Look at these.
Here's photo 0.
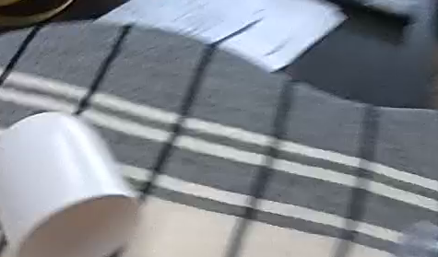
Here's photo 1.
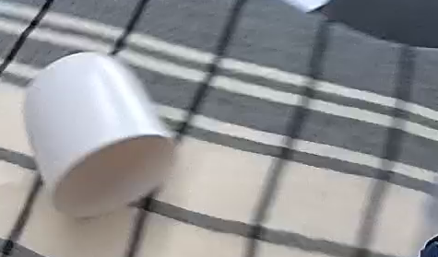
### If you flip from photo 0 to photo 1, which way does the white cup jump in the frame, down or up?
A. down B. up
B.

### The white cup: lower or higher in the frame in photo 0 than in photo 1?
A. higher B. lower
B.

